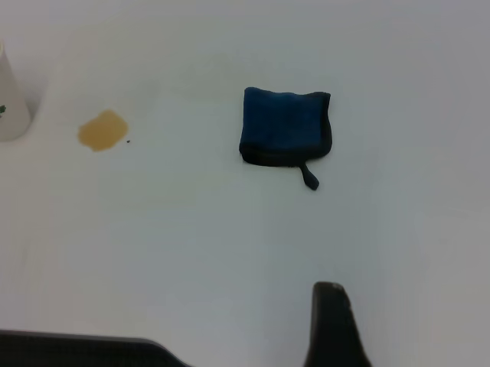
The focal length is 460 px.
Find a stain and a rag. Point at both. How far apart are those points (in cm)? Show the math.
Stain: pixel (102, 130), depth ≈ 60.5 cm
Rag: pixel (285, 126), depth ≈ 58.2 cm
Difference across the image ≈ 23.4 cm
Depth difference = 60.5 - 58.2 = 2.3 cm
Straight-line distance = √(difference across the image² + depth difference²) = √(23.4² + 2.3²) = 23.5 cm
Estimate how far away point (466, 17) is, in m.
0.704
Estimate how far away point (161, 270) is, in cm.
49.2
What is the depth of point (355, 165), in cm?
55.5
